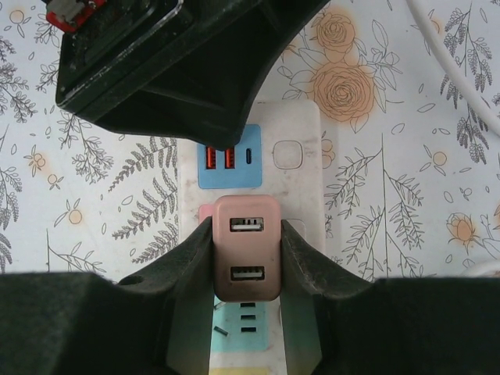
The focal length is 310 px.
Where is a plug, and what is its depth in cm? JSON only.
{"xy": [248, 248], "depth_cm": 11.6}
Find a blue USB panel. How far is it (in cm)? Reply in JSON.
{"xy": [229, 157], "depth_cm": 16.2}
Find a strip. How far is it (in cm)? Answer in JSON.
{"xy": [297, 157], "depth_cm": 16.3}
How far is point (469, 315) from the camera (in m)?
0.032
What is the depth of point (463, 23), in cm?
21.0
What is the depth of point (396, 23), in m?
0.208
